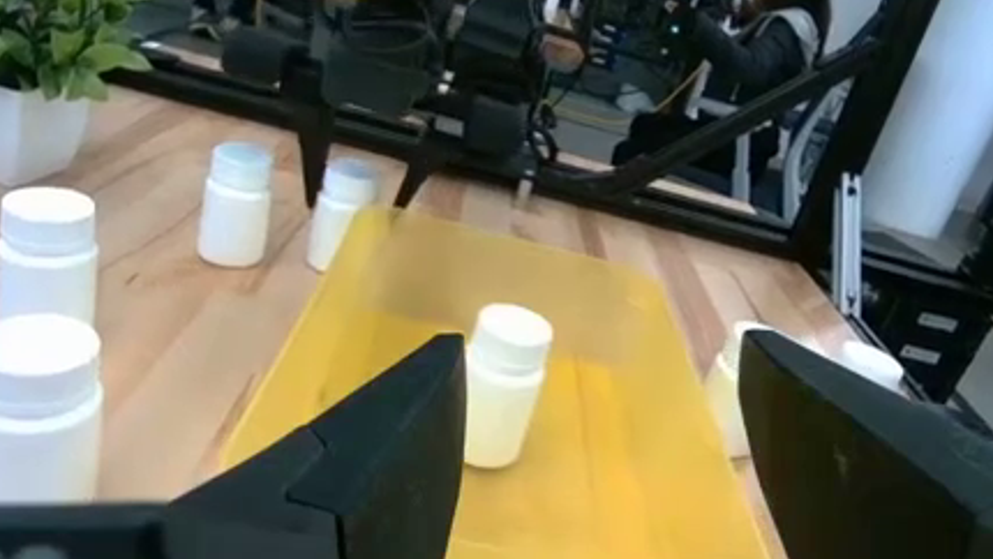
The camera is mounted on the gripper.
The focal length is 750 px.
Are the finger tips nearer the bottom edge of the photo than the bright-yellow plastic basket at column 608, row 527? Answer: no
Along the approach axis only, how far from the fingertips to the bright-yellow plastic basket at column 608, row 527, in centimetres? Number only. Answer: 18.1
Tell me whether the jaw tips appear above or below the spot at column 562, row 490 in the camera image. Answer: above
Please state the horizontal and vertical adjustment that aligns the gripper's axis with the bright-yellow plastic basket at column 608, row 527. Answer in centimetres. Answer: right 1.9; down 18.9
